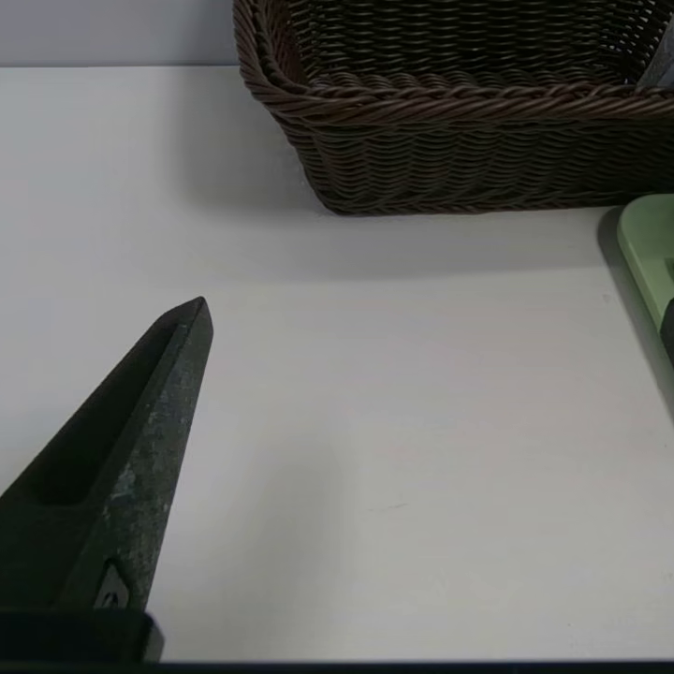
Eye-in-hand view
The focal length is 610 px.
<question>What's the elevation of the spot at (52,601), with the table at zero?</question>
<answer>About 189 mm.</answer>
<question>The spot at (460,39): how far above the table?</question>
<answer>About 34 mm.</answer>
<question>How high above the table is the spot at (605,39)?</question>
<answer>About 31 mm.</answer>
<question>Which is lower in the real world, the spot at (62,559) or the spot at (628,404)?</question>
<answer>The spot at (628,404).</answer>
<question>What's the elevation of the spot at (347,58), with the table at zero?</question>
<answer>About 22 mm.</answer>
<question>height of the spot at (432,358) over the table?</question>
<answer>About 0 mm.</answer>
